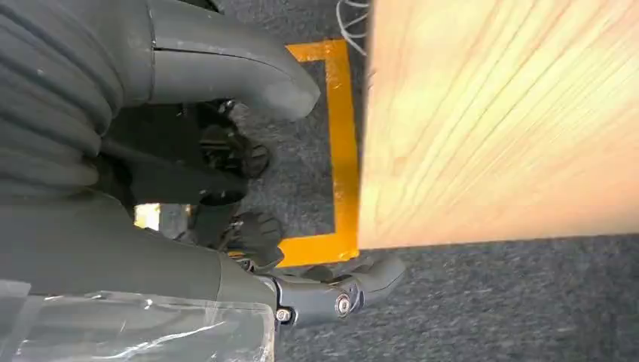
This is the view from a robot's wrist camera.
From the camera's point of view, which is nearer: point (139, 161) or the table at pixel (489, 114)?
The table at pixel (489, 114), it seems.

From the camera's point of view, which is nearer: point (340, 92) or point (494, 69)?
Point (494, 69), it seems.

From the camera's point of view, which is nearer: point (570, 100) or point (527, 224)?
Point (570, 100), it seems.

From the camera's point of view, which is nearer: point (390, 204) or point (616, 290)?
Point (390, 204), it seems.

Point (527, 224) from the table at pixel (489, 114), distance? (in cm) Roughly is fine.
I get 45 cm.

Now find how far point (616, 290) is from point (340, 92). (in cm) Roughly is fine.
79 cm or so.

Straight-line distance, point (570, 100) to point (390, 204)? (in cm) Roughly is fine.
Around 23 cm.

Could you tell me how far apart point (494, 69) and point (139, 161) really are? (in cm) Roughly is fine.
Roughly 25 cm.

